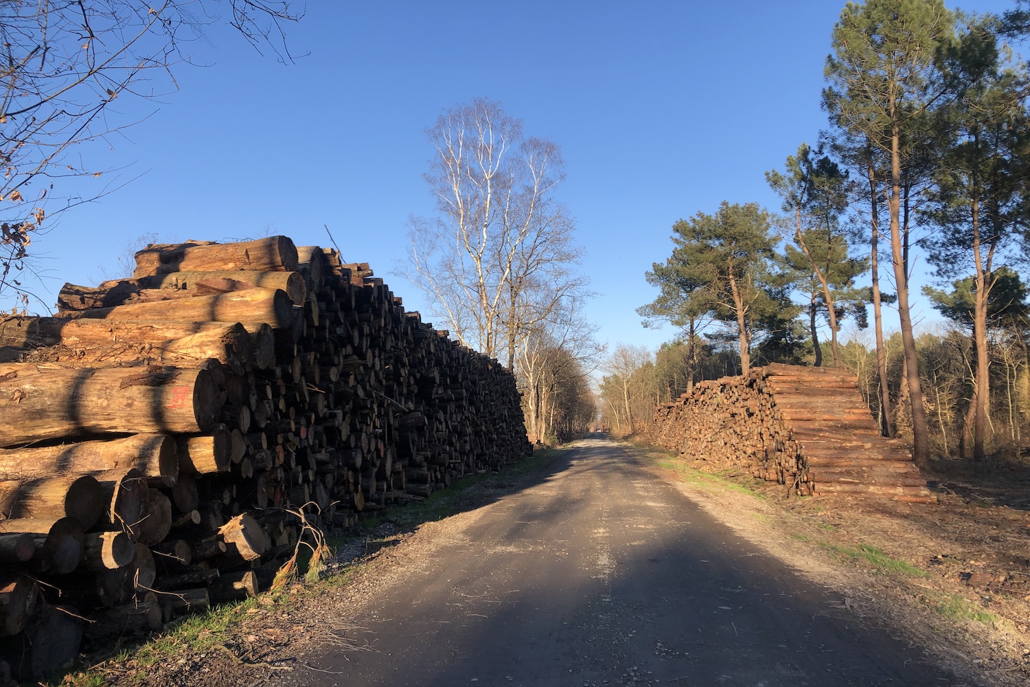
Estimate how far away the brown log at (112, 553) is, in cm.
385.0
